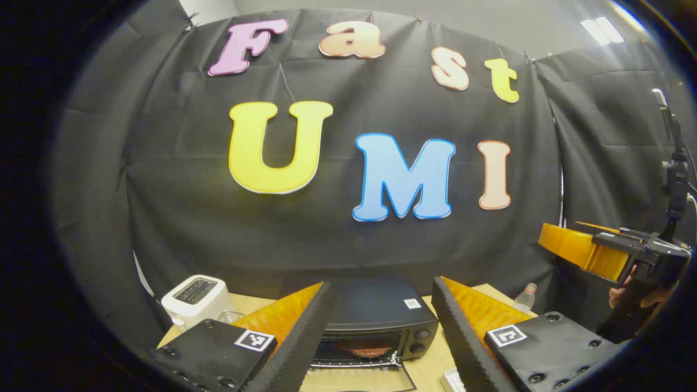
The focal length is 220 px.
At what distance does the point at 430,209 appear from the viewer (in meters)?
0.725

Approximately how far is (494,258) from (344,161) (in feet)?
2.584

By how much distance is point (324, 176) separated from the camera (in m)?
0.682

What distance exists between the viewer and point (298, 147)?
0.665m

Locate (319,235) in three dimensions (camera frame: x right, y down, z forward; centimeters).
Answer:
(-9.6, 14.3, 69.6)

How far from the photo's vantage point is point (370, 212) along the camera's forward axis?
2.321 ft

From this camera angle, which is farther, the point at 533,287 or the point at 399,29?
the point at 399,29

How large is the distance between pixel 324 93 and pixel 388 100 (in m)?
0.220

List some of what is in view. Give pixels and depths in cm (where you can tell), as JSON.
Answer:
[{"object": "oven", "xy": [375, 322], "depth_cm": 38.0}, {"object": "bottle", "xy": [528, 294], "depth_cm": 36.3}, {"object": "food", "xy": [365, 349], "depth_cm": 37.6}, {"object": "table", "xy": [416, 373]}, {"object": "pale tray", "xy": [456, 387]}, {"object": "white toaster", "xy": [196, 299]}]

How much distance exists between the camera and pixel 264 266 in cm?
68.9

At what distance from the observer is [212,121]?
631 millimetres

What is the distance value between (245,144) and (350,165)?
1.169ft

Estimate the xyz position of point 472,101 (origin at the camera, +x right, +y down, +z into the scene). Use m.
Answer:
(0.494, -0.436, 0.710)

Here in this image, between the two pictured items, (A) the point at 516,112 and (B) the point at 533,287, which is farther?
(A) the point at 516,112

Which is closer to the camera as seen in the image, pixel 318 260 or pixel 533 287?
pixel 533 287

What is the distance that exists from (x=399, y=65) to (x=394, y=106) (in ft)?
0.678

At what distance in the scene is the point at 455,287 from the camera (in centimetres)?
12.1

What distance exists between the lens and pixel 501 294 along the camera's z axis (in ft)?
2.115
